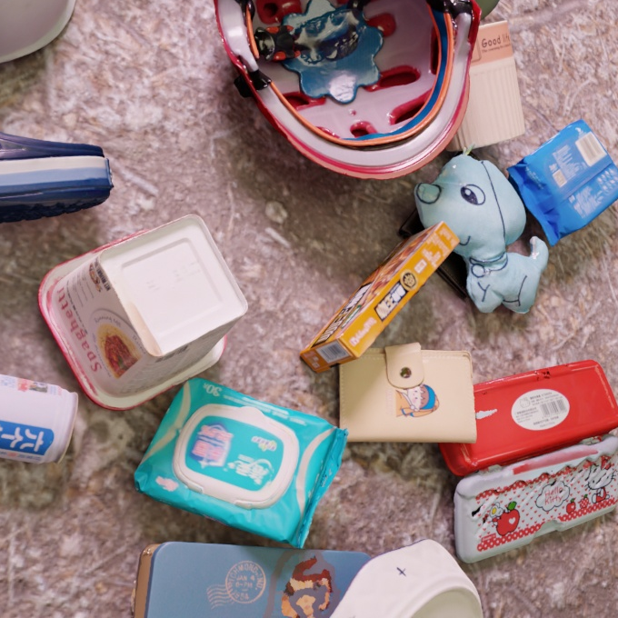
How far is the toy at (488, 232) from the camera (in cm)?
77.5
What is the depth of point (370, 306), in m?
0.69
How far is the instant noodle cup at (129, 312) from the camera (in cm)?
57.9
